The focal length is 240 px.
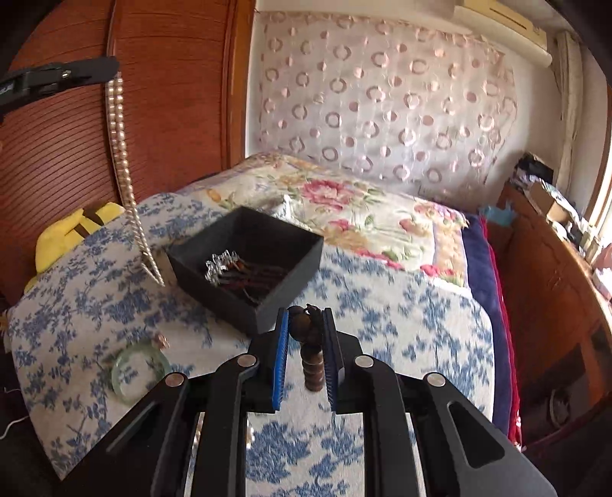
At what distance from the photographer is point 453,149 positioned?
148.6cm

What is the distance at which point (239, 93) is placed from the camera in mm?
1748

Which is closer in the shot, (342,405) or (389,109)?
(342,405)

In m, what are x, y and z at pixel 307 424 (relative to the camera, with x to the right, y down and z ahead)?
(0.002, 0.140, 0.162)

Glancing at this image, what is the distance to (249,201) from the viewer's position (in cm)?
100.3

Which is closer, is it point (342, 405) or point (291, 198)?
point (342, 405)

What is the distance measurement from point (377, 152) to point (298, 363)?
6.511ft

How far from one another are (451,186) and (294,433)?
82.25 inches

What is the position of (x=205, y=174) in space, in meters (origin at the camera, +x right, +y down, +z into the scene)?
(-0.566, -0.475, 1.208)

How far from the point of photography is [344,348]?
0.09 metres

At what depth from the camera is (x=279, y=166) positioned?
4.269 feet

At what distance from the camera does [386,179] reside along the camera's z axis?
1.91 m

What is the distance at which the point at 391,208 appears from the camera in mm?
1100

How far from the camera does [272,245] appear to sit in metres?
0.30

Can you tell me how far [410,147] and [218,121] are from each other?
1.48 metres

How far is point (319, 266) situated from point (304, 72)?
6.789 feet

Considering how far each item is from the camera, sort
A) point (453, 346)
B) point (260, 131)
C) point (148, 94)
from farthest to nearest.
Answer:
1. point (260, 131)
2. point (148, 94)
3. point (453, 346)

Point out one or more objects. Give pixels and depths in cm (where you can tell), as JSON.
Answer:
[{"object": "blue-flowered bedspread", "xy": [402, 324], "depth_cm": 24.9}, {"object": "pale green bangle", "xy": [140, 369]}, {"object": "cream pearl necklace", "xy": [122, 160]}, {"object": "dark wooden bead bracelet", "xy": [310, 354]}]
